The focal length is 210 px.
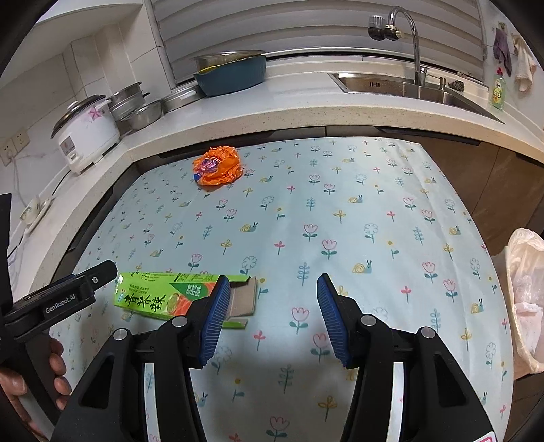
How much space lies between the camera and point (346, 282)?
0.590 ft

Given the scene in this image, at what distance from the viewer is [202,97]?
2.210 ft

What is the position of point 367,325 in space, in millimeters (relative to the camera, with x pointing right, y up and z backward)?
(37, -39, -72)

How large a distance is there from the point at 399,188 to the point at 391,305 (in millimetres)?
168

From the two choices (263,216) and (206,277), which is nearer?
(206,277)

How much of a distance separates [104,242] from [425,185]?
55.7cm

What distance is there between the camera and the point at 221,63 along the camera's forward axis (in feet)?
1.676

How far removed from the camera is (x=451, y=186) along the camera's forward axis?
23.1 centimetres

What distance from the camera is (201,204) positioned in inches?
12.10

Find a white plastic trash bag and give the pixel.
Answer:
(524,289)

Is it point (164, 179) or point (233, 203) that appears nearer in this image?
point (233, 203)

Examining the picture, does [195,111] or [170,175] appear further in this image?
[195,111]

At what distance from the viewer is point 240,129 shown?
1.269 ft

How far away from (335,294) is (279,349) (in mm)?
88

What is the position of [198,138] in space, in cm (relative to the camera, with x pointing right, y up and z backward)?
(-16.2, 19.6, -40.9)

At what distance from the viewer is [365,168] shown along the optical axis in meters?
0.289

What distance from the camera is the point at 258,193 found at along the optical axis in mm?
294

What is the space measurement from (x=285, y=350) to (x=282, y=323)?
0.024 metres
